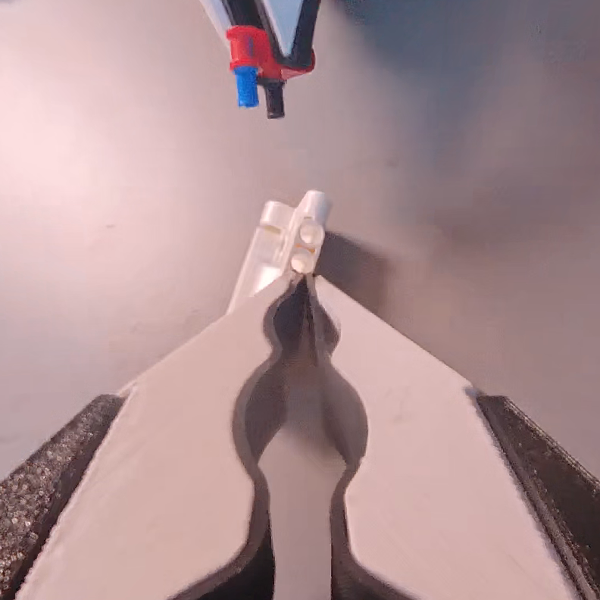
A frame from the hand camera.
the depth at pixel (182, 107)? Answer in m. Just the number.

0.209

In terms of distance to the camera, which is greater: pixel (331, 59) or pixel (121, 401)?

pixel (331, 59)

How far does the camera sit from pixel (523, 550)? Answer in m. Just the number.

0.070

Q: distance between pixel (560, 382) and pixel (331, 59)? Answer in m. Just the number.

0.122

